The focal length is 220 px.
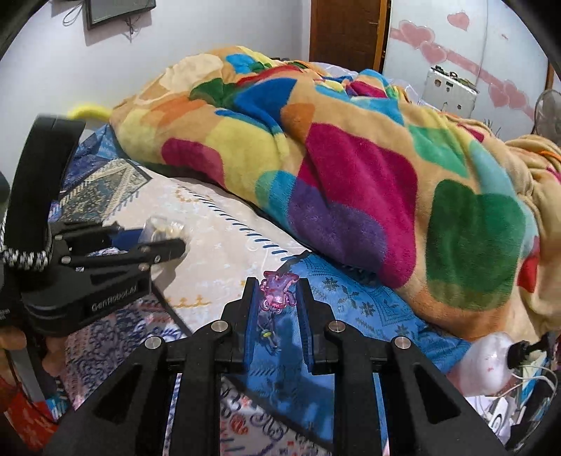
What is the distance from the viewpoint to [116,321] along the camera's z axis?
0.146m

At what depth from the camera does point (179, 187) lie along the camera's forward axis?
24.6 cm

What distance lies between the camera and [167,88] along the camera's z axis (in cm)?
40.3

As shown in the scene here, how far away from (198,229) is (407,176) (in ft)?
0.716

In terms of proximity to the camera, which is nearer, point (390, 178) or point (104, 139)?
point (390, 178)

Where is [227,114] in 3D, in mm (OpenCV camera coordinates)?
(-71, -179, 288)

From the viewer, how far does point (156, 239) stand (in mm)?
166

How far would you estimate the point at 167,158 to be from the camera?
300mm

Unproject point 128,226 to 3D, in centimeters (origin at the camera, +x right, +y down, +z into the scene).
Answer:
(-17.1, -0.7, 21.2)

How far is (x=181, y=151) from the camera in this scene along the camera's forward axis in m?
0.282

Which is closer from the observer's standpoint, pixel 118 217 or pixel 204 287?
pixel 204 287

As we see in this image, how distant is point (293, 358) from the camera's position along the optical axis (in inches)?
5.27

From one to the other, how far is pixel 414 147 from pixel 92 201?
449 mm

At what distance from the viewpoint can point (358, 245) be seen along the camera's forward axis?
190mm

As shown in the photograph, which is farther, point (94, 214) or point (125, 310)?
point (94, 214)

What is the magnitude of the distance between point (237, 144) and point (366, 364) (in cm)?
26.8

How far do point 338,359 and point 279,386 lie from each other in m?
0.089

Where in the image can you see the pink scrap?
[277,289]
